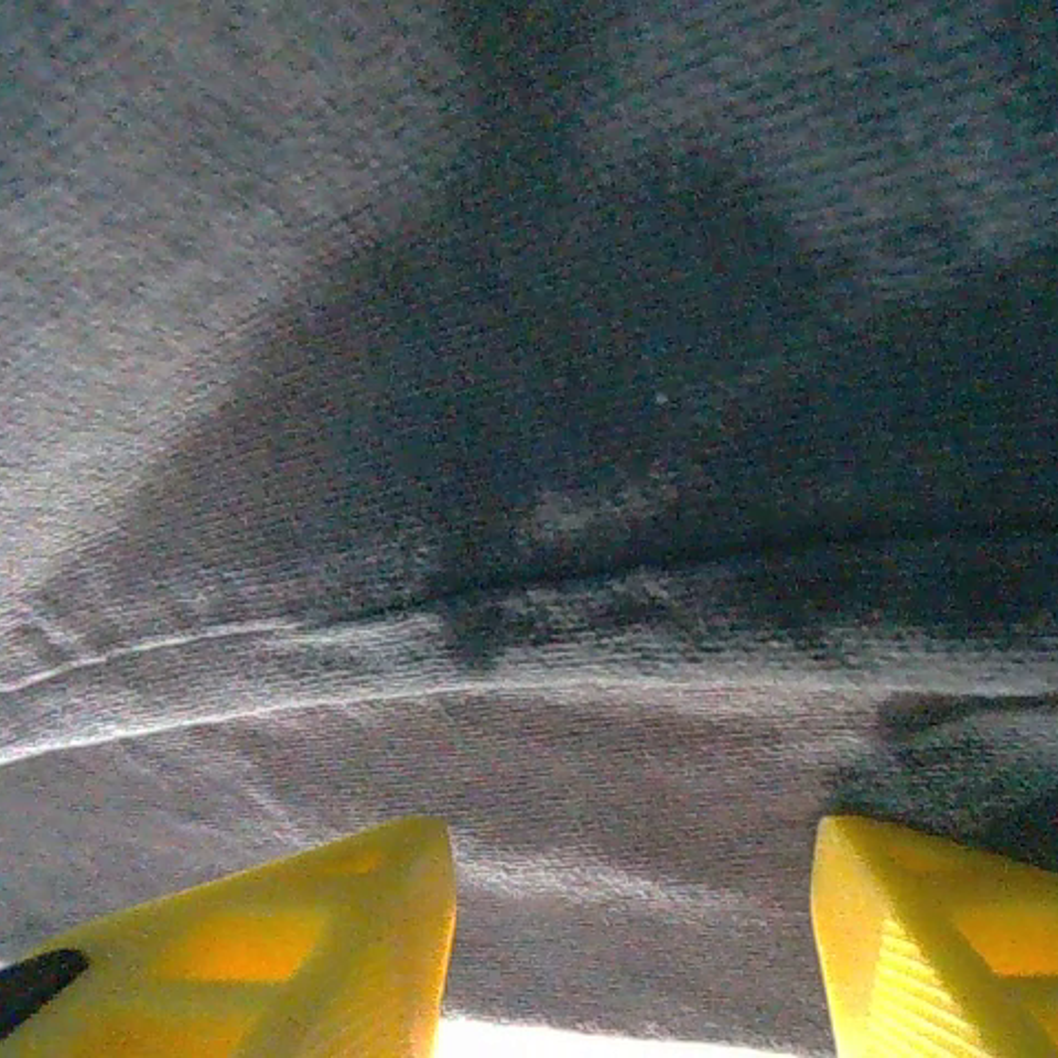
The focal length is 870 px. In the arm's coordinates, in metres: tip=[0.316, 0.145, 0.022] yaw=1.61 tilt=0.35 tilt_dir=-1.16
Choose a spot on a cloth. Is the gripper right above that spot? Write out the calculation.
Cloth: pixel (627, 439)
Where the gripper would land: (659, 784)
Offset right in the image ≈ 0.000 m
Offset up in the image ≈ 0.050 m
Image right, in the arm's axes = (cos(yaw), sin(yaw)) = (cos(1.61), sin(1.61)) = (-0.039, 0.999)
Image up, in the arm's axes = (-sin(yaw), cos(yaw)) = (-0.999, -0.039)
Move = offset right · image right + offset up · image up = 0.000 · (-0.039, 0.999) + 0.050 · (-0.999, -0.039) = (-0.050, -0.002) m
Goal = tip + move = (0.316, 0.145) + (-0.050, -0.002) = (0.266, 0.143) m
Length of the move = √((-0.050)² + (-0.002)²) = 0.050 m
Lined up (within 0.02 m)? 0.050 ≥ 0.02, so no
